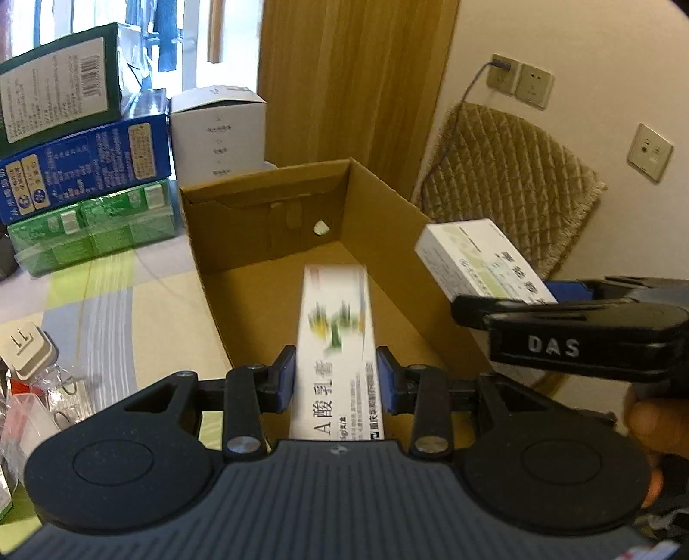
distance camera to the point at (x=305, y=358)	14.8 cm
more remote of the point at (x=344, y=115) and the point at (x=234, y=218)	the point at (x=344, y=115)
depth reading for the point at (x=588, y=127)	44.6 cm
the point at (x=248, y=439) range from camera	6.1 cm
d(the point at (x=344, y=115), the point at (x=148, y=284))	54.0 cm
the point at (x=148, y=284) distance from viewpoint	35.6 cm
